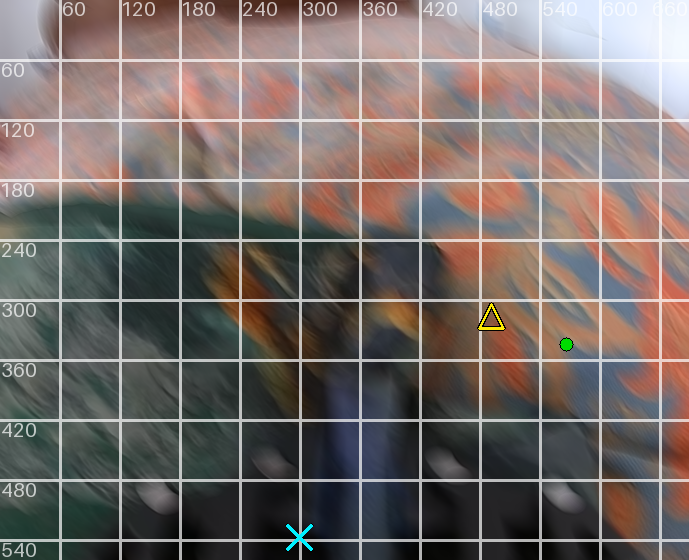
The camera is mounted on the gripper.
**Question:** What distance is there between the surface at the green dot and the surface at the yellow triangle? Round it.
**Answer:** 3 cm

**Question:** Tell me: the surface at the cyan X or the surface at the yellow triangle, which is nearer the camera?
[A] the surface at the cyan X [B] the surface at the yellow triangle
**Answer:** [A] the surface at the cyan X

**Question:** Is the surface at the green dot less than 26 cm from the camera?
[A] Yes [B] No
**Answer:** [A] Yes

